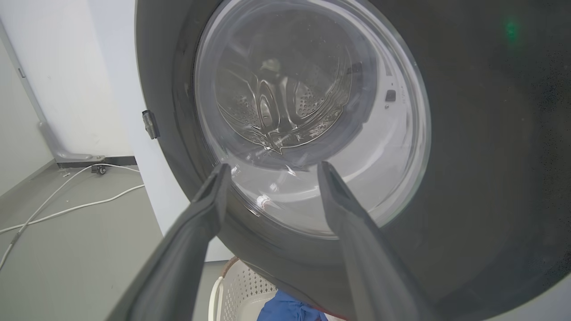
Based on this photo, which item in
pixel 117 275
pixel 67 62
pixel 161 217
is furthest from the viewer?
pixel 67 62

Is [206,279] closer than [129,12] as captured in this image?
No

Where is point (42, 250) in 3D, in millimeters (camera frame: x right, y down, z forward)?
(-774, 308, 656)

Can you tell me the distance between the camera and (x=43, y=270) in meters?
0.598

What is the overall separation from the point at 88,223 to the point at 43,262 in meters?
0.168

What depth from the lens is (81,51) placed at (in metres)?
0.802

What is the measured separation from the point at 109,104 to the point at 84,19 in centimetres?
32.8

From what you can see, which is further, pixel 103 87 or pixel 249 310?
pixel 103 87

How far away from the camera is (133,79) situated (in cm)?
35.0

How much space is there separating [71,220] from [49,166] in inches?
16.16

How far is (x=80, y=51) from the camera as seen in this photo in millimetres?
800

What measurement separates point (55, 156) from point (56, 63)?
0.447m

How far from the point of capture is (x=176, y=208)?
1.640 feet

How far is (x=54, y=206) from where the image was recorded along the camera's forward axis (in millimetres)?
826

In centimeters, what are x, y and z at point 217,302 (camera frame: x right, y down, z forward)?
(-11.9, 27.0, 39.3)

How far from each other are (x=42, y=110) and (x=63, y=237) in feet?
1.939

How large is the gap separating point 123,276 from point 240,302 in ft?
1.164

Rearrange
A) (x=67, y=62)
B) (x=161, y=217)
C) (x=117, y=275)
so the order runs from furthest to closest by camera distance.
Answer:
(x=67, y=62) > (x=117, y=275) > (x=161, y=217)

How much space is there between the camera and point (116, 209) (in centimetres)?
82.4

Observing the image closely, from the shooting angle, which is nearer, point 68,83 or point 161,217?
point 161,217

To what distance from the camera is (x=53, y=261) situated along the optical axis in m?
0.626

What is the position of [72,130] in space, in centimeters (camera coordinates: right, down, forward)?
(-95.6, -11.4, 95.6)

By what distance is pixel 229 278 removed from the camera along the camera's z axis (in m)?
0.471
